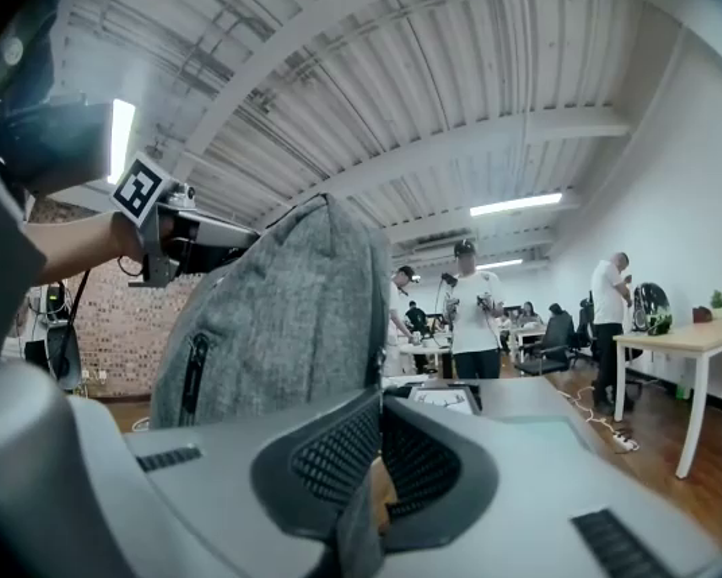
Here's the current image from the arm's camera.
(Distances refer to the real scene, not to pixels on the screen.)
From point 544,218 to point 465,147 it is 300cm.
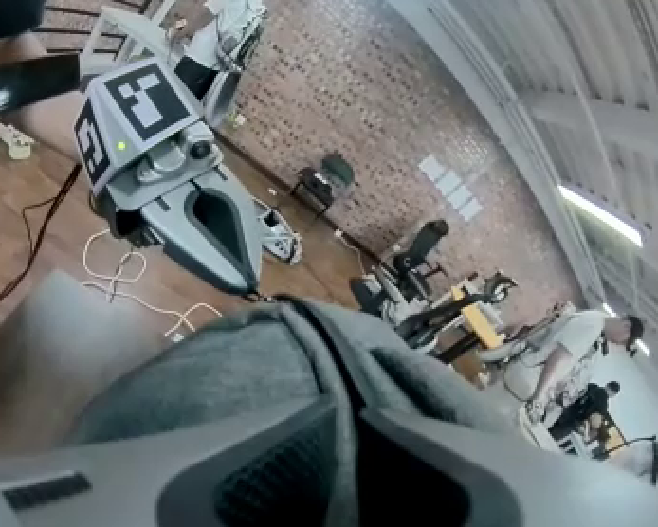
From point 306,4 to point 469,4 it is 169cm.
